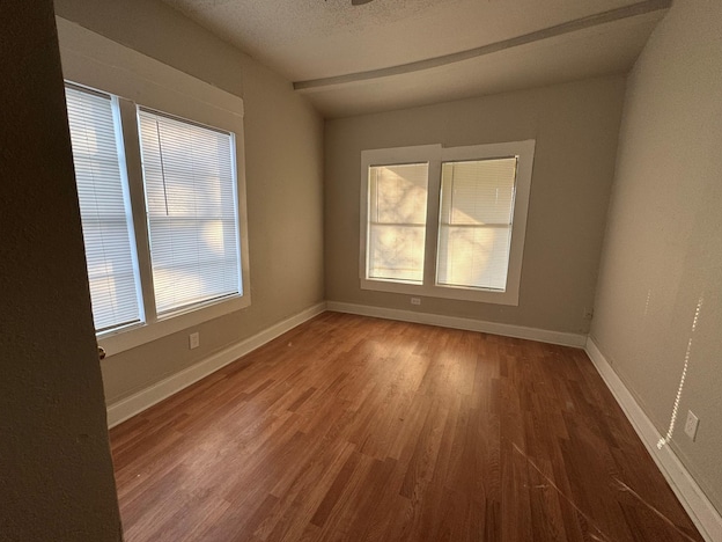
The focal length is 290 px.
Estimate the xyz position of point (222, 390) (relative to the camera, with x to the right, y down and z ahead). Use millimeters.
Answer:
(-1052, 908, 2228)

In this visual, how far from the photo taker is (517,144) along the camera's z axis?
3014mm

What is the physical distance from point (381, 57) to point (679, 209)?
7.86ft

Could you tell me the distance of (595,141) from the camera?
2756mm

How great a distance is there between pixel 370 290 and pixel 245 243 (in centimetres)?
181

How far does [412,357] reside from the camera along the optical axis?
283cm

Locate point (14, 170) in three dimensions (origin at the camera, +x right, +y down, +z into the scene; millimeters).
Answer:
(-495, -143, 413)

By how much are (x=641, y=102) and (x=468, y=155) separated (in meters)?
1.37

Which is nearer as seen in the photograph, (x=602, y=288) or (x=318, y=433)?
(x=318, y=433)

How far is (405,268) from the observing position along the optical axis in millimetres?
3790

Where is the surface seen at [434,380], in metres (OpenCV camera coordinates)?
(0.60, 0.90, 2.42)

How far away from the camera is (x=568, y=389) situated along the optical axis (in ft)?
7.54

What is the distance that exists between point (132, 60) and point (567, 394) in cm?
372

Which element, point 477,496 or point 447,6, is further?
point 447,6

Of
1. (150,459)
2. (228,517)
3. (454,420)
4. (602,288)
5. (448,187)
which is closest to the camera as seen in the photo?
(228,517)

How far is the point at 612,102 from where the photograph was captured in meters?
2.67

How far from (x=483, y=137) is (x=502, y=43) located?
928 mm

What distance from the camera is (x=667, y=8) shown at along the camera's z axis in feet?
6.18

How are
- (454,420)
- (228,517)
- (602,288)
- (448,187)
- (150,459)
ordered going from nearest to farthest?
(228,517) → (150,459) → (454,420) → (602,288) → (448,187)

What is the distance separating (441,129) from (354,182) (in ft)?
3.93

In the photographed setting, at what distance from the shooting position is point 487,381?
2400 mm

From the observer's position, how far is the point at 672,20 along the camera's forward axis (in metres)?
1.86
